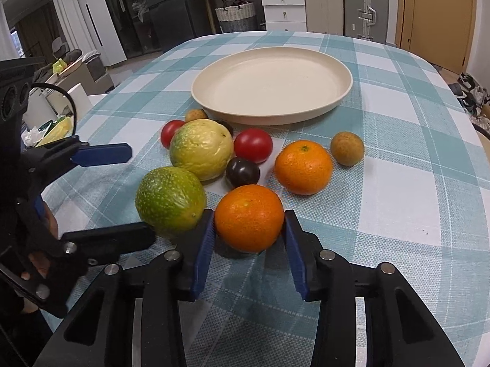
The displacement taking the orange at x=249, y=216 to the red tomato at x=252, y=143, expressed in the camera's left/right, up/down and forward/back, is 0.3 centimetres to the right, 4.2 centimetres up and 5.6 centimetres forward.
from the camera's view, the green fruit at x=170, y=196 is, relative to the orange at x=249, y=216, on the left.
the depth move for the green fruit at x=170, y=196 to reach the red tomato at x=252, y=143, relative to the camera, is farther
